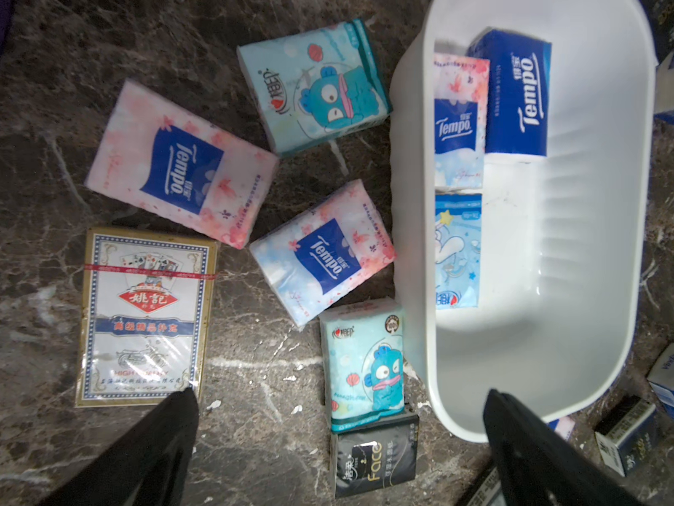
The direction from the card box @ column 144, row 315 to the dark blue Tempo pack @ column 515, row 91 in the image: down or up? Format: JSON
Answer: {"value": "up"}
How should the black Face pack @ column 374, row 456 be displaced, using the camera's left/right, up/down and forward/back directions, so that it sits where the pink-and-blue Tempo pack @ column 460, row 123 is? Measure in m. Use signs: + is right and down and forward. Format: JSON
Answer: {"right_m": 0.05, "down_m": -0.21, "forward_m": -0.02}
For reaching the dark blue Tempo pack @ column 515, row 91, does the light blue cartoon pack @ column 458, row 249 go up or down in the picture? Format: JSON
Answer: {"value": "up"}
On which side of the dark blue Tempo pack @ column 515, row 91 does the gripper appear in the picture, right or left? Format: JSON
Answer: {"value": "left"}
